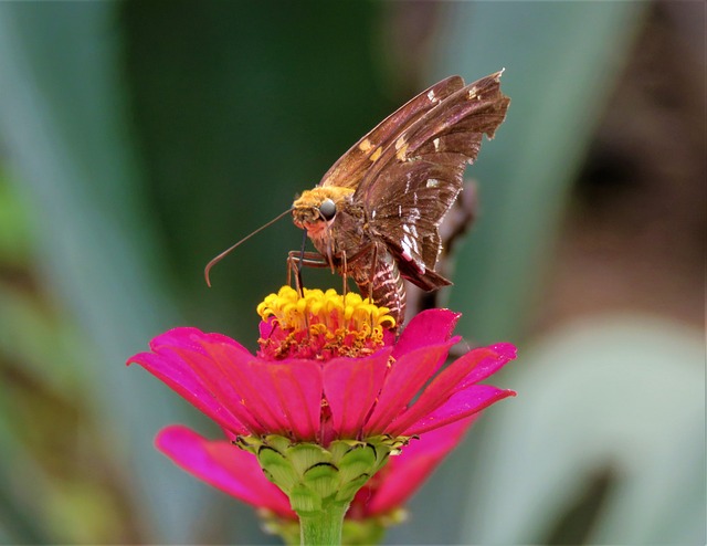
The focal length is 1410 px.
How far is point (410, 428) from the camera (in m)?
0.16
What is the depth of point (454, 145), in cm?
17.6
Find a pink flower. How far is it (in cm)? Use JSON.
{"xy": [330, 370], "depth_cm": 14.7}
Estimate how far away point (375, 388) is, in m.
0.15
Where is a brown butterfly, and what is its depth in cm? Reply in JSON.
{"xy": [399, 190], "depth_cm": 17.6}
